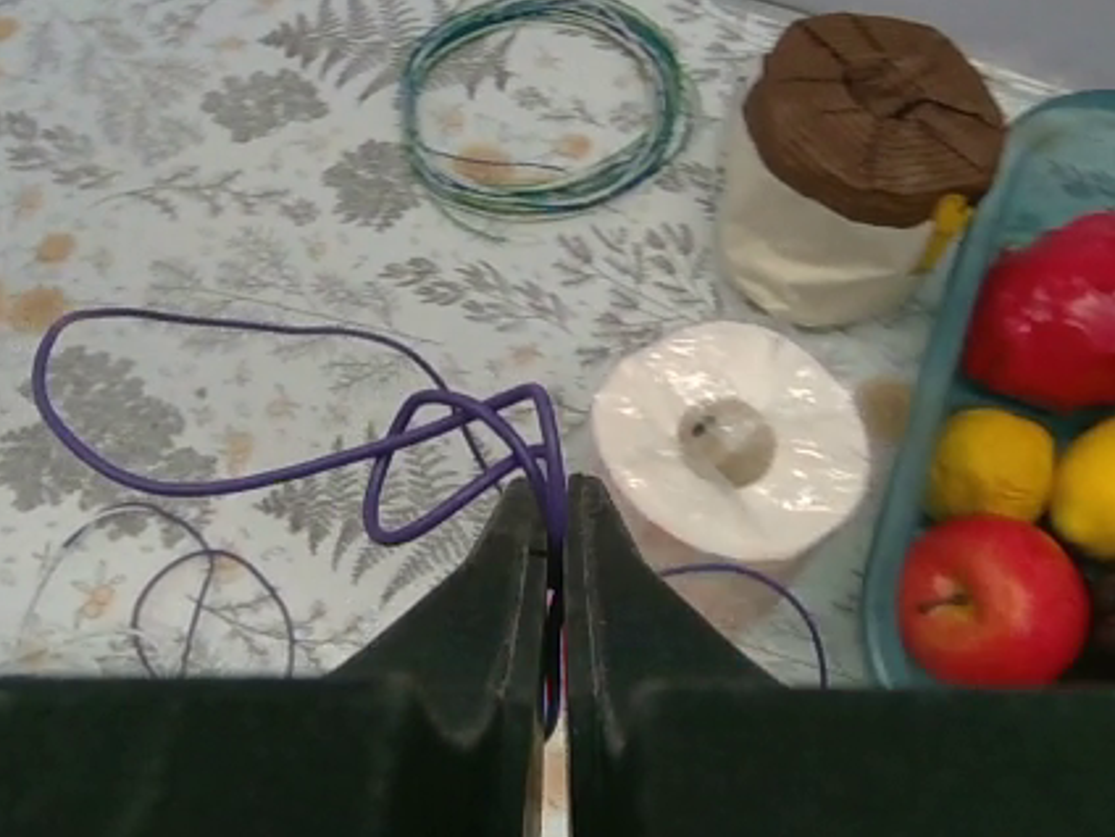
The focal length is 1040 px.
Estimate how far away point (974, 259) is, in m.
0.479
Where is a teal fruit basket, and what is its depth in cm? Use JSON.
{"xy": [1108, 148], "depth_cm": 52.9}
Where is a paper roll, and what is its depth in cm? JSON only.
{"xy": [729, 438], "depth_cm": 41.6}
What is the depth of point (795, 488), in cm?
40.4
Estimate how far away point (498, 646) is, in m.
0.085
